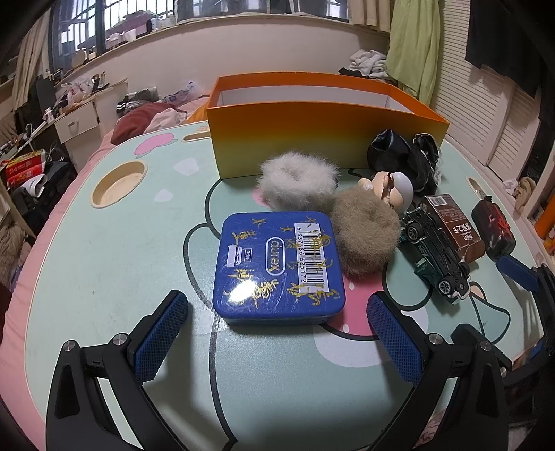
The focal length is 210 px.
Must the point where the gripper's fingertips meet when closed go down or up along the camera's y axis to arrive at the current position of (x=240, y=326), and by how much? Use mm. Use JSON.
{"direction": "down", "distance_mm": 24}

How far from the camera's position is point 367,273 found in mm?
142

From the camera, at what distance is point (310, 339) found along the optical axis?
11.5 cm

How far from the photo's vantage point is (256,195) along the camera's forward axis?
7.46 inches

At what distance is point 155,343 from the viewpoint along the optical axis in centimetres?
8.0

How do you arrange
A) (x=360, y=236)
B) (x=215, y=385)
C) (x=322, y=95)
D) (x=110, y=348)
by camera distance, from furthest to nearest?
(x=322, y=95) > (x=360, y=236) > (x=215, y=385) > (x=110, y=348)

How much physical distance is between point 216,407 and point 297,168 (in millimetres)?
172

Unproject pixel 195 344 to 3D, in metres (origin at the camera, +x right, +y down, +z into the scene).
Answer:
(-0.048, 0.070, 0.110)

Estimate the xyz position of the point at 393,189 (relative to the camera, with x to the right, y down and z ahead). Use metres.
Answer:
(0.093, -0.032, 0.146)

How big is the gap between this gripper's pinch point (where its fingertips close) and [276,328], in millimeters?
27

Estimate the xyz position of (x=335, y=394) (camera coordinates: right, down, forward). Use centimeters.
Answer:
(3.5, 9.5, 9.2)

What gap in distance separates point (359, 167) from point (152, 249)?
221 mm

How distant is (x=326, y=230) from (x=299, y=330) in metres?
0.066

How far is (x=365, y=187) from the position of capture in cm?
15.2

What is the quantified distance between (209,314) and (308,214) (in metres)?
0.093

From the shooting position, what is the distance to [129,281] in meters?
0.129

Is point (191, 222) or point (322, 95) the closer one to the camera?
point (191, 222)

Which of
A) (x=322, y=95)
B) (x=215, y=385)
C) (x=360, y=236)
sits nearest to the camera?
(x=215, y=385)

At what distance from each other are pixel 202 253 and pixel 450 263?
180 millimetres

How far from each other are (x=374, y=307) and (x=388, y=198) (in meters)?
0.084

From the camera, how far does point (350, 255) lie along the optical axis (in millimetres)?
133

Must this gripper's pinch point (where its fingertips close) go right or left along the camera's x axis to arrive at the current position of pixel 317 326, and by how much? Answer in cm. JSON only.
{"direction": "right", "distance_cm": 2.6}

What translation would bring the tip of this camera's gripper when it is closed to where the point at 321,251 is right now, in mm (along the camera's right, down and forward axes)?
(28, -22, -4)

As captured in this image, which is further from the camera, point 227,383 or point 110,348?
point 227,383

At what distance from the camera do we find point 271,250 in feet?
0.414

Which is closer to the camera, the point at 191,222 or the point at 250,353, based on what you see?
the point at 250,353

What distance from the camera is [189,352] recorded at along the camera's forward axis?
106 millimetres
